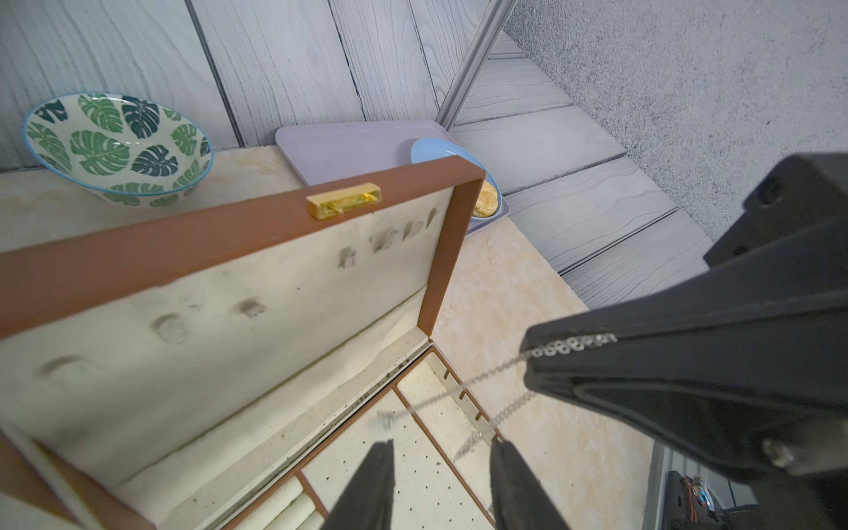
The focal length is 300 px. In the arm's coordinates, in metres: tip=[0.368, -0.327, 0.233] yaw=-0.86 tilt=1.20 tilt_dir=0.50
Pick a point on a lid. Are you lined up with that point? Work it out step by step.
Lid: pixel (160, 319)
Going straight down, the gripper lands at: (329, 496)
Offset right in the picture ~ -0.091 m
Offset up in the picture ~ 0.034 m
Picture right, in the arm's axes = (cos(yaw), sin(yaw)) = (cos(-0.86), sin(-0.86)) = (0.652, -0.758)
Picture up, in the arm's axes = (-sin(yaw), cos(yaw)) = (0.758, 0.652)
Move = offset right * picture right + offset up * picture up = -0.091 * (0.652, -0.758) + 0.034 * (0.758, 0.652) = (-0.034, 0.091) m
Goal = tip + move = (0.368, -0.327) + (-0.034, 0.091) = (0.334, -0.236) m
Length of the move = sqrt((-0.034)**2 + 0.091**2) = 0.097 m
Lined up (within 0.02 m)? 0.097 >= 0.02, so no
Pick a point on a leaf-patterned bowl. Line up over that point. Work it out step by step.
Leaf-patterned bowl: pixel (119, 144)
Going straight down, the gripper lands at: (329, 496)
Offset right in the picture ~ -0.254 m
Offset up in the picture ~ 0.263 m
Picture right, in the arm's axes = (cos(yaw), sin(yaw)) = (cos(-0.86), sin(-0.86)) = (0.652, -0.758)
Picture up, in the arm's axes = (-sin(yaw), cos(yaw)) = (0.758, 0.652)
Move = offset right * picture right + offset up * picture up = -0.254 * (0.652, -0.758) + 0.263 * (0.758, 0.652) = (0.034, 0.364) m
Goal = tip + move = (0.368, -0.327) + (0.034, 0.364) = (0.402, 0.037) m
Length of the move = sqrt(0.034**2 + 0.364**2) = 0.366 m
Lined up before moving (within 0.02 m)? 0.366 >= 0.02, so no
